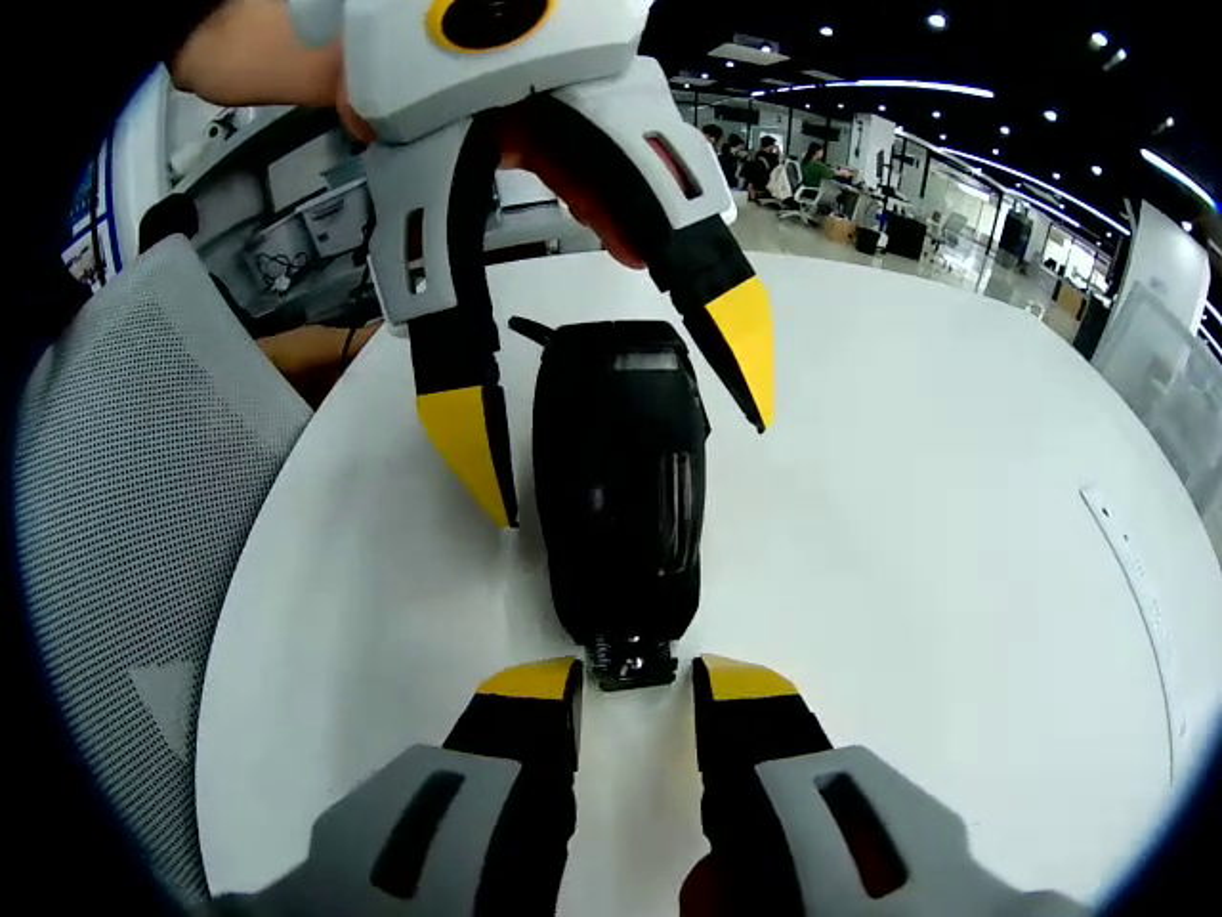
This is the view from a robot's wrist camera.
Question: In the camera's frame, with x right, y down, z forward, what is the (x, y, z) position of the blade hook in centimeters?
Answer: 0.2, 5.7, 11.3

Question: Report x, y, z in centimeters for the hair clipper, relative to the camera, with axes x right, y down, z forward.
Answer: -0.2, 0.2, 10.1

